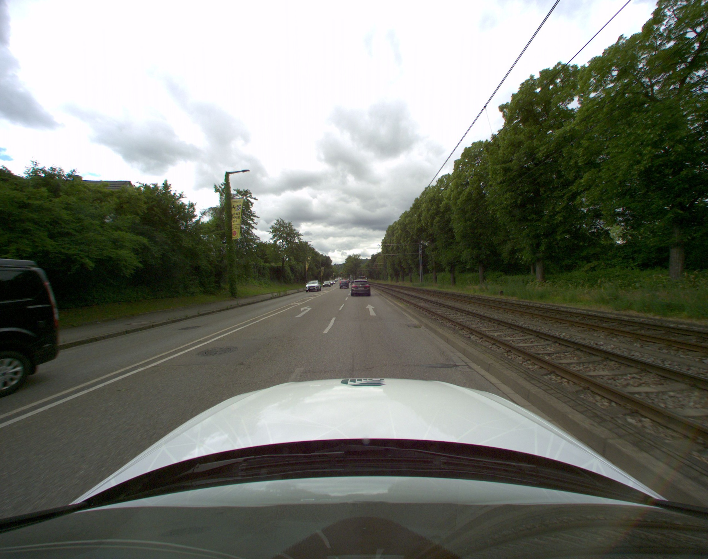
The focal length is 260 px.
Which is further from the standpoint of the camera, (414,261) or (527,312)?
(414,261)

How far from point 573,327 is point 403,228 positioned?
1696 inches

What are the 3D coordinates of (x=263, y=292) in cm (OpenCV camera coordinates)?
(-1193, 176, 3321)

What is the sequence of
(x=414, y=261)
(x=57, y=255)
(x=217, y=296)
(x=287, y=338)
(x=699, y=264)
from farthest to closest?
(x=414, y=261), (x=217, y=296), (x=699, y=264), (x=57, y=255), (x=287, y=338)

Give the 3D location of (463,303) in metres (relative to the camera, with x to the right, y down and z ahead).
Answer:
(6.38, 1.53, 16.21)

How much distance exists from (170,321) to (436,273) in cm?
3987

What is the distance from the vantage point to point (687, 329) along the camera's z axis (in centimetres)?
677

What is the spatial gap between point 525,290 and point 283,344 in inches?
565

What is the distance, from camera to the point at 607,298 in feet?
36.6

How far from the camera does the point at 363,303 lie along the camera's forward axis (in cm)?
1682

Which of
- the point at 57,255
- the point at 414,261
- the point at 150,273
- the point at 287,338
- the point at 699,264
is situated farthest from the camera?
the point at 414,261

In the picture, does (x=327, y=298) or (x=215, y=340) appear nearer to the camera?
(x=215, y=340)

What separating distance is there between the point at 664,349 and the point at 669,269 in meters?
8.79

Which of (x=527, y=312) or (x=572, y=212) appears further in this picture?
(x=572, y=212)

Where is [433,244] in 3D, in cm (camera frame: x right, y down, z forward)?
(1194, -533, 4267)

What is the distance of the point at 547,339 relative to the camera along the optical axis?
22.2 ft

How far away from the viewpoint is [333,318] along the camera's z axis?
10.4 metres

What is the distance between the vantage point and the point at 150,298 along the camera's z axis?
51.6 feet

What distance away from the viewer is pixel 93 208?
1111 cm

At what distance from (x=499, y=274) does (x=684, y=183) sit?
52.2 ft

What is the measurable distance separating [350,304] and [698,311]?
1338cm

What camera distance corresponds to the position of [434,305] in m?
16.2

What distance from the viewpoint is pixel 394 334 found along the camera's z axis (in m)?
7.23
